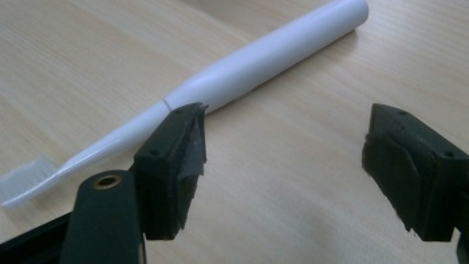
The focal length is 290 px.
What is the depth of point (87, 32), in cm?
20.6
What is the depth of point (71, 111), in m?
0.168
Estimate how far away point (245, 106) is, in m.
0.173
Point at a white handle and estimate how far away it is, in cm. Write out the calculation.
Pixel: (237, 73)
Edges: (258, 39), (278, 73)
Apparent span = √((278 − 258)² + (73 − 39)²) = 39 px
Actual span ≈ 2.4 cm
Distance from the camera = focal length × actual span / apparent span = 290 × 2.4 / 39 = 17.8 cm
